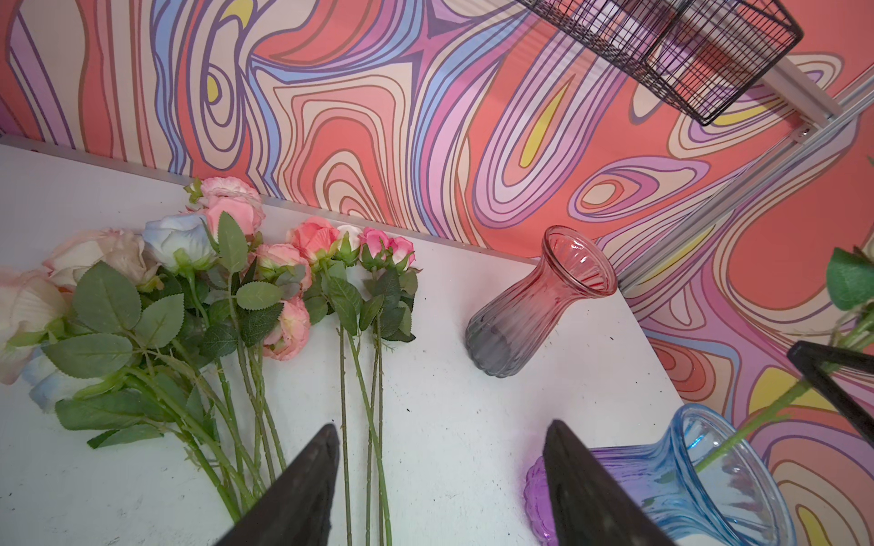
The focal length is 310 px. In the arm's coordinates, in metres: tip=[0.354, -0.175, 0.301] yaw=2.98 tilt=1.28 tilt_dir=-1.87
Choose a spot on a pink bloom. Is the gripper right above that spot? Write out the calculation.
Pink bloom: at (287, 340)
Going straight down, the gripper lands at: (306, 544)
Gap right in the picture ≈ -0.071 m
Gap up in the picture ≈ 0.158 m
Picture right, in the arm's axes = (cos(yaw), sin(yaw)) = (cos(2.98), sin(2.98)) = (-0.987, 0.161)
Picture up, in the arm's axes = (-sin(yaw), cos(yaw)) = (-0.161, -0.987)
Move = gap right * picture right + gap up * picture up = -0.071 * (-0.987, 0.161) + 0.158 * (-0.161, -0.987) = (0.045, -0.167) m
New position = tip + move = (0.354, -0.175) + (0.045, -0.167) = (0.399, -0.342) m
Distance to move = sqrt(0.045^2 + (-0.167)^2) = 0.173 m
Lined up (within 0.02 m)? 0.173 >= 0.02, so no
